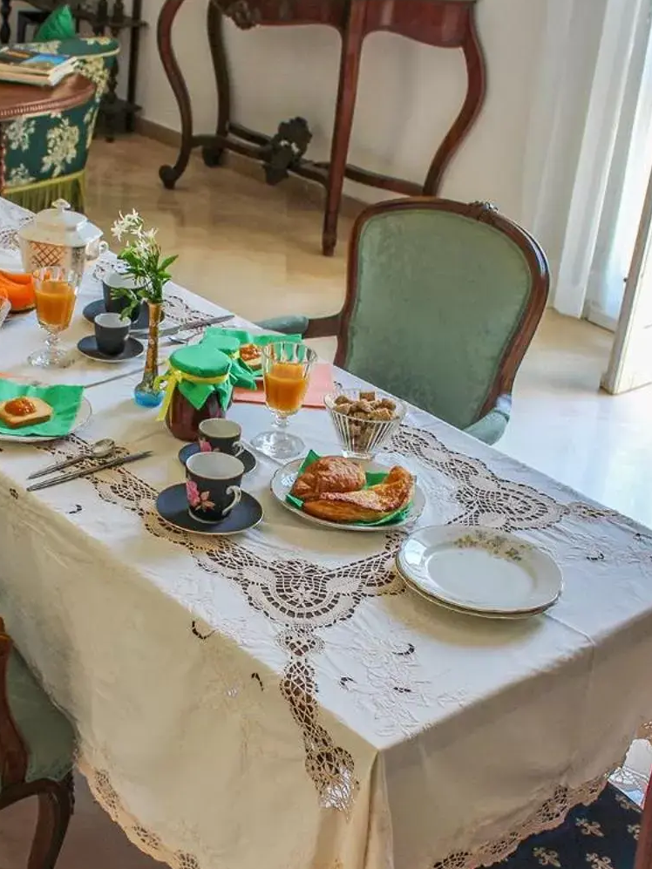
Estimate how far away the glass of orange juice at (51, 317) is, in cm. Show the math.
Opposite edges: (54, 267), (53, 367)
True size ≈ 17.1 cm
Apparent size = sqrt((54 - 53)^2 + (367 - 267)^2) = 100 px
Focal length ≈ 1420 px
Distance from the camera = focal length * true size / apparent size = 1420 * 17.1 / 100 = 242.8 cm
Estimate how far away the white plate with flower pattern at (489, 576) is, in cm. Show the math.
Opposite edges: (396, 557), (562, 584)
True size ≈ 22.6 cm
Apparent size = sqrt((562 - 396)^2 + (584 - 557)^2) = 168 px
Distance from the camera = focal length * true size / apparent size = 1420 * 22.6 / 168 = 191.0 cm
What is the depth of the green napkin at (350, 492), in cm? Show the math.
Opposite edges: (292, 480), (411, 502)
True size ≈ 17.7 cm
Apparent size = sqrt((411 - 292)^2 + (502 - 480)^2) = 121 px
Distance from the camera = focal length * true size / apparent size = 1420 * 17.7 / 121 = 207.7 cm
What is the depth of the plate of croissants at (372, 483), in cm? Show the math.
Opposite edges: (269, 483), (424, 505)
True size ≈ 22.5 cm
Apparent size = sqrt((424 - 269)^2 + (505 - 483)^2) = 157 px
Distance from the camera = focal length * true size / apparent size = 1420 * 22.5 / 157 = 203.5 cm
